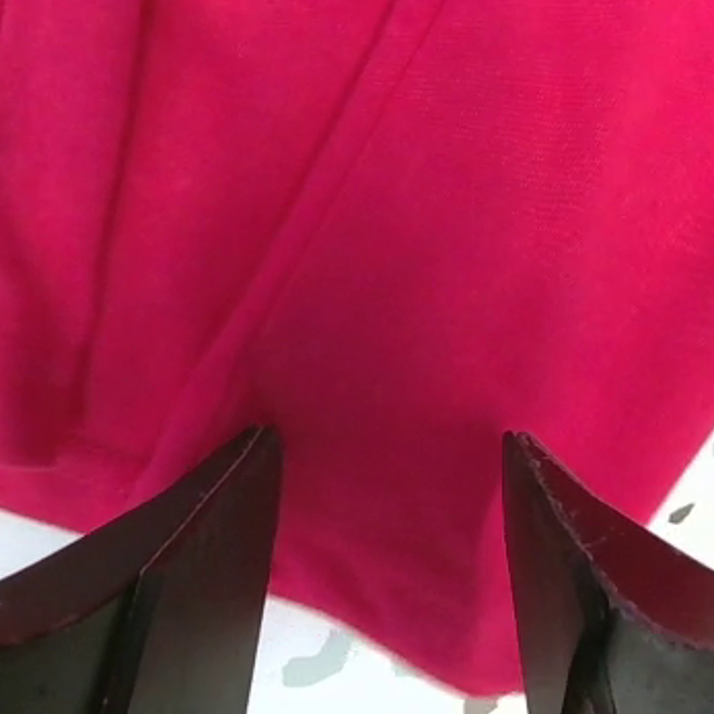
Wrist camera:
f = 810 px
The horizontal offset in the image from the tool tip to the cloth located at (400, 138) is 0.003m to the right.
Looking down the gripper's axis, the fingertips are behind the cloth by 0.034m.
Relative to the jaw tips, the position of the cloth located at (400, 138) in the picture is higher.
